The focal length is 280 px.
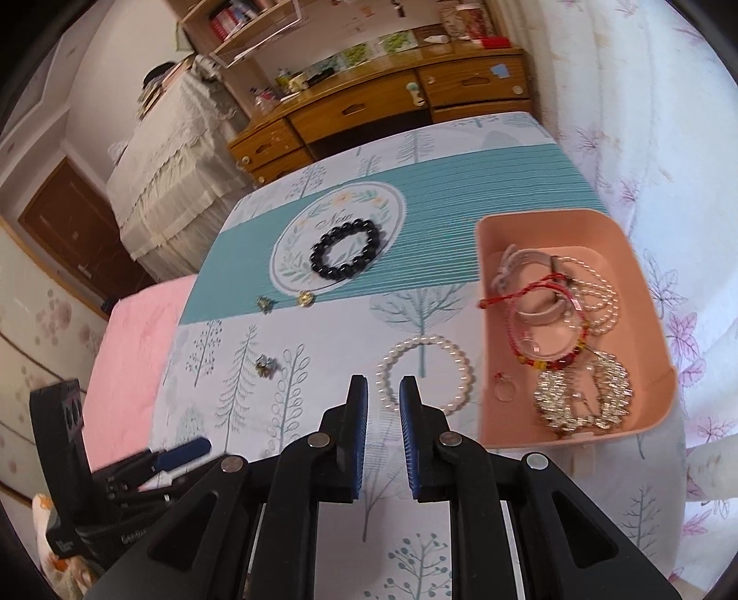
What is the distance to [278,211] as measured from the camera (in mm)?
461

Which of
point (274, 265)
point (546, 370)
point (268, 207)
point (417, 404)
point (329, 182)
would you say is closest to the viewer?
point (417, 404)

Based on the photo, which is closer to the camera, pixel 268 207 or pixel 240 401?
pixel 240 401

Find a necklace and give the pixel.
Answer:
(581,397)

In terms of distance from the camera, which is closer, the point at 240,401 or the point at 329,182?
the point at 240,401

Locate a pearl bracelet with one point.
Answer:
[455,356]

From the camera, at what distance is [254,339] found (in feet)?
1.03

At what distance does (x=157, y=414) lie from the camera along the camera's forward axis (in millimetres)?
337

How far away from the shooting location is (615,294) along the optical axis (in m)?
0.17

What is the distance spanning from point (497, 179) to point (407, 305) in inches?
7.87

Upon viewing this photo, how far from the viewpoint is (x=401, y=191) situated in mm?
346

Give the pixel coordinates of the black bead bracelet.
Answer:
(346, 252)

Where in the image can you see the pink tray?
(646, 296)

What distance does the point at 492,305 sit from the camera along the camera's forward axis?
0.20m

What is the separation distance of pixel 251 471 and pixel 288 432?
0.622ft

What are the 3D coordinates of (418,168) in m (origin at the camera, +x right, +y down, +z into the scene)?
(0.054, -0.212, 0.363)

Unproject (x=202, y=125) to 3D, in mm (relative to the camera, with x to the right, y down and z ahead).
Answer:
(-834, -892, 894)

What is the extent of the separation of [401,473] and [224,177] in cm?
137.3

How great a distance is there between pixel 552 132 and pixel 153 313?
1.45 m

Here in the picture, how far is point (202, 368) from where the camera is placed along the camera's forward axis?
0.34 metres

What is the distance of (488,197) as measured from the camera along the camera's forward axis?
0.28m
